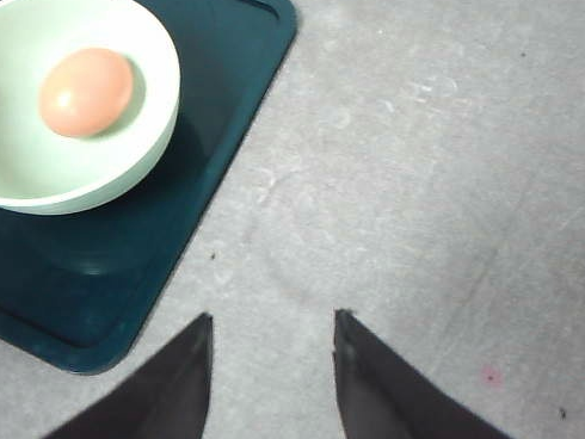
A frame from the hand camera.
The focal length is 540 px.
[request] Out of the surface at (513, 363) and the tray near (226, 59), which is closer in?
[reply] The surface at (513, 363).
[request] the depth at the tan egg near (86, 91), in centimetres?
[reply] 29.5 cm.
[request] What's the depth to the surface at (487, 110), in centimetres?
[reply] 34.0 cm.
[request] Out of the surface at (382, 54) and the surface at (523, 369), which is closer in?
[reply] The surface at (523, 369).
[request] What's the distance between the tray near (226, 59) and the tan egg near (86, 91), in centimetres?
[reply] 9.5 cm.
